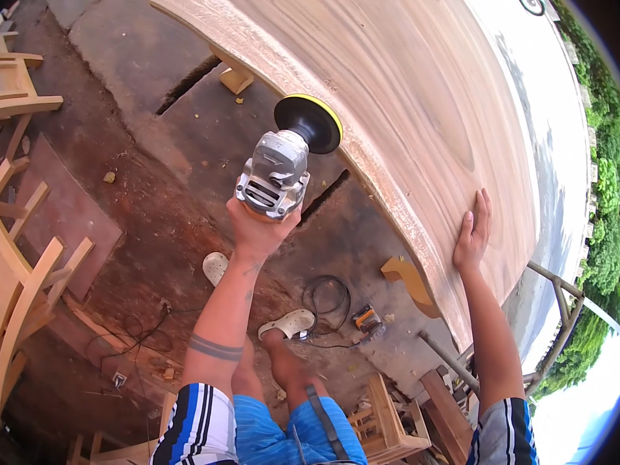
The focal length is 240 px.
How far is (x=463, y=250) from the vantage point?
0.366m

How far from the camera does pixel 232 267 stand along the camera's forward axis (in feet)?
1.032

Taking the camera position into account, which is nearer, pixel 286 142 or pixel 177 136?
pixel 286 142

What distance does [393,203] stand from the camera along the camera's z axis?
1.049 ft

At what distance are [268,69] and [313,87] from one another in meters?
0.057

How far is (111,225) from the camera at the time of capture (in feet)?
2.240

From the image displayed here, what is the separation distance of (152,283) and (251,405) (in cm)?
69.2

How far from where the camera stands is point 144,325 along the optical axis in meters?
0.869

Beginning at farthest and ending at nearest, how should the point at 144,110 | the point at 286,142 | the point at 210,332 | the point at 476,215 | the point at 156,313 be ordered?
the point at 156,313
the point at 144,110
the point at 476,215
the point at 210,332
the point at 286,142

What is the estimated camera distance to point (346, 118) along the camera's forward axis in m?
0.268

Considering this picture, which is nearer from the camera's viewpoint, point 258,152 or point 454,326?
point 258,152

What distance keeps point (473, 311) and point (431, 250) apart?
0.469 ft

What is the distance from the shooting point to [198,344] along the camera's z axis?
0.929 ft

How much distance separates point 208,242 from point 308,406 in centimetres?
61.8

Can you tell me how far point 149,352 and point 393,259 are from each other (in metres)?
1.274

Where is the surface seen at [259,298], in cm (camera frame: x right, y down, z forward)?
(-20.2, 26.8, 92.8)

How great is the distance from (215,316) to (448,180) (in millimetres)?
417

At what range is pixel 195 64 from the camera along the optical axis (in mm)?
556

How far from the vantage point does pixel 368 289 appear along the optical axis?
3.231 feet

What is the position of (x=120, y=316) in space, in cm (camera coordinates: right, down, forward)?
(-90.7, 40.4, 83.1)

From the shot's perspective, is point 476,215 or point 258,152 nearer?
point 258,152

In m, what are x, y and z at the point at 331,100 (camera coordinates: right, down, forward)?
(0.029, -0.159, 0.256)

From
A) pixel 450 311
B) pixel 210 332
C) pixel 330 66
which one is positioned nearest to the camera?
pixel 330 66
